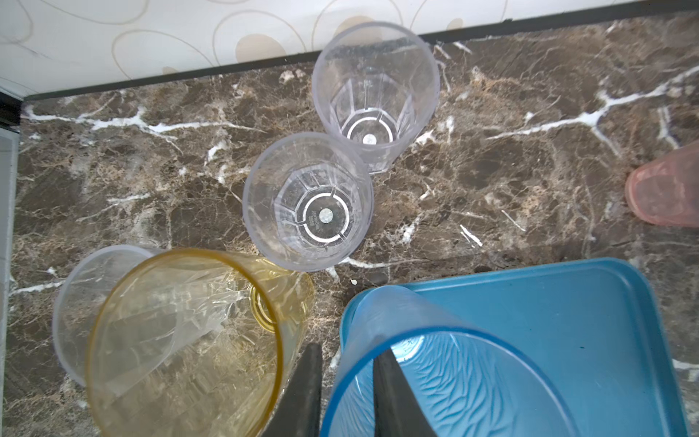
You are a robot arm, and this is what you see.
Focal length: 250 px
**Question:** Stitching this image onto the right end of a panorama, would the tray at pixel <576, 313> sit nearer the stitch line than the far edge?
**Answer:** no

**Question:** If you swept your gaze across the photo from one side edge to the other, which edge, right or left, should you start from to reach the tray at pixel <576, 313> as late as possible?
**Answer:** left

